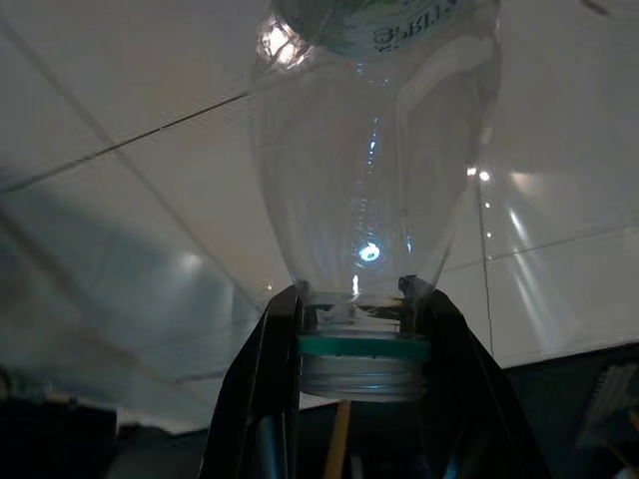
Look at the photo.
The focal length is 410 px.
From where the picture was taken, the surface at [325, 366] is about 87 millimetres away.
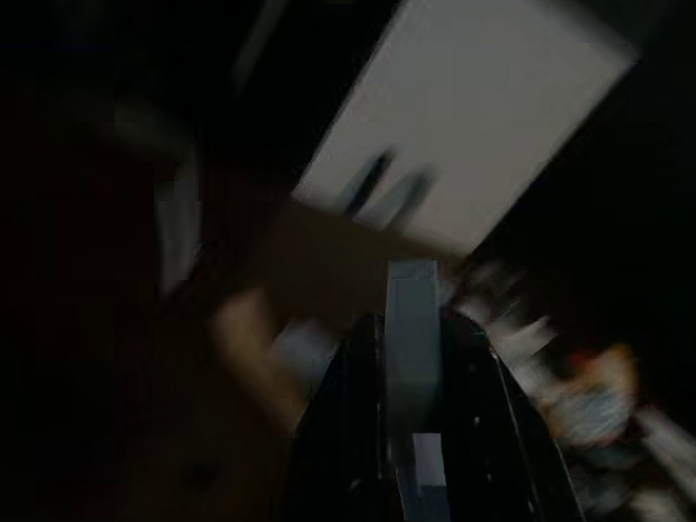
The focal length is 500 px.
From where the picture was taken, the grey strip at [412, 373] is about 86 millimetres away.
